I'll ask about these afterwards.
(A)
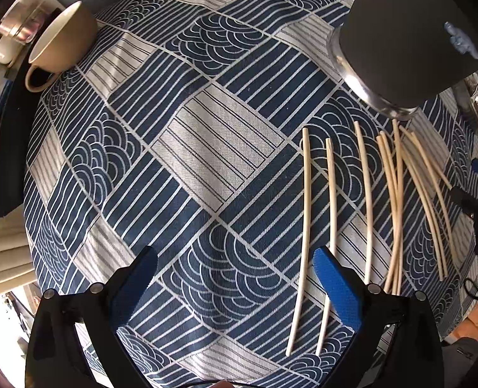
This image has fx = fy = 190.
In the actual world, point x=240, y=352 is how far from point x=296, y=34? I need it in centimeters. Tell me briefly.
approx 28.2 cm
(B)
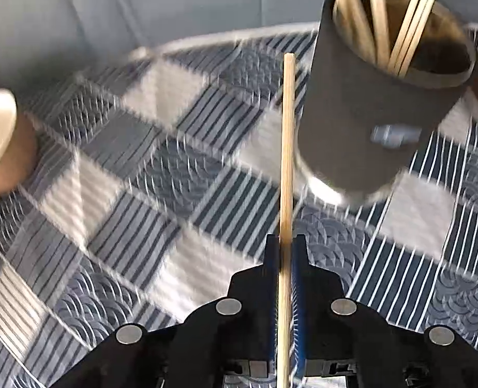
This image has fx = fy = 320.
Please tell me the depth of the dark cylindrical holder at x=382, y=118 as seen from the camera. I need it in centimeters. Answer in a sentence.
It's 16.9 cm away.
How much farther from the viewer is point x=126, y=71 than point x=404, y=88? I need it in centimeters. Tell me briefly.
20.4 cm behind.
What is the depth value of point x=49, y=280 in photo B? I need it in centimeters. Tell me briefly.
Estimated at 26.1 cm.
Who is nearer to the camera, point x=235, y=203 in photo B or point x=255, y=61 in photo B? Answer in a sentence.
The closer one is point x=235, y=203 in photo B.
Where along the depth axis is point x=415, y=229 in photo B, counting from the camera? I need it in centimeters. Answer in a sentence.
It's 26.6 cm away.
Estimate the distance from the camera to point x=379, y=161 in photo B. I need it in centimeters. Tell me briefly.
Somewhere near 21.2 cm.
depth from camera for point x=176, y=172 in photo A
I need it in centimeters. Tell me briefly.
13.0 cm or so.
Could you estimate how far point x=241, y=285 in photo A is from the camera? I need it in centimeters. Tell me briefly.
Roughly 12.8 cm.
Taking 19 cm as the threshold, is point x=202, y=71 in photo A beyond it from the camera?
no
